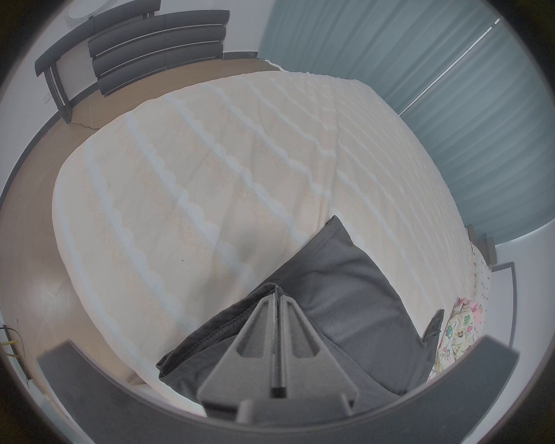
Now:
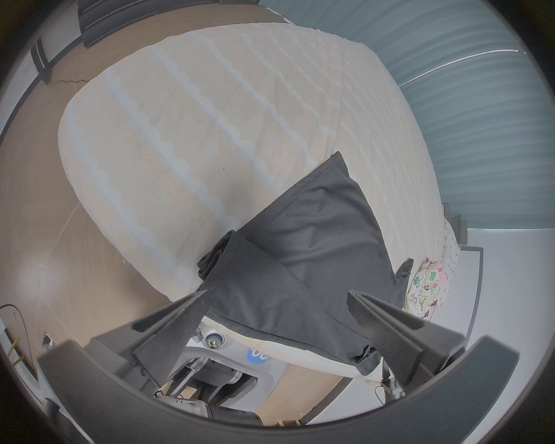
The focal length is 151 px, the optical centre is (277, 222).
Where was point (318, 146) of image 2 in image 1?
[308, 213]
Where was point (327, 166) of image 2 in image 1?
[319, 241]
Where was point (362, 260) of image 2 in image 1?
[376, 342]
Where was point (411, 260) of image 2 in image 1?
[441, 312]
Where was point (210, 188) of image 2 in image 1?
[167, 283]
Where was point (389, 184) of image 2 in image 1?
[407, 234]
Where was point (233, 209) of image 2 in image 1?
[193, 309]
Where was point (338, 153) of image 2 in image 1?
[335, 218]
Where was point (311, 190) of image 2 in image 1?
[298, 277]
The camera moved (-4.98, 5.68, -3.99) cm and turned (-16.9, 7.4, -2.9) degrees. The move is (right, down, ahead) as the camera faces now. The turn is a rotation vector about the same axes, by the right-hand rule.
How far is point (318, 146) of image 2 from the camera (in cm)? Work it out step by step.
Same point in image 1: (308, 213)
Lens distortion: too large to triangulate
Depth: about 23.0 cm
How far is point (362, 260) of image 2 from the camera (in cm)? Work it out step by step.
Same point in image 1: (376, 342)
Lens distortion: too large to triangulate
Depth: about 26.9 cm
